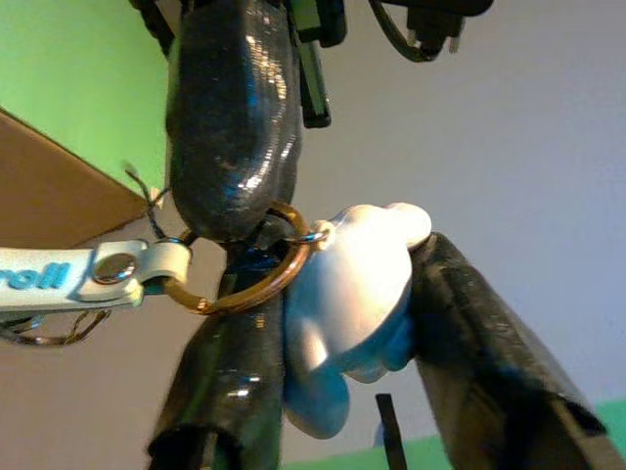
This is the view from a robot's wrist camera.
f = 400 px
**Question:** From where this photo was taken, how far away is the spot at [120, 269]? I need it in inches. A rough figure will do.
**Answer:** The spot at [120, 269] sits about 3in away.

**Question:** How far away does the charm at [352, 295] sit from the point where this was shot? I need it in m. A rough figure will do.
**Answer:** Around 0.07m.

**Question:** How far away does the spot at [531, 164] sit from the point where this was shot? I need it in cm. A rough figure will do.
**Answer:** Looks like 46cm.

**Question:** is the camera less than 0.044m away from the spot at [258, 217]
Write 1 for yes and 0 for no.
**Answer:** 0

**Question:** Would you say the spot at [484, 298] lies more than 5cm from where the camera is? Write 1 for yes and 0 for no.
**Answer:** 1

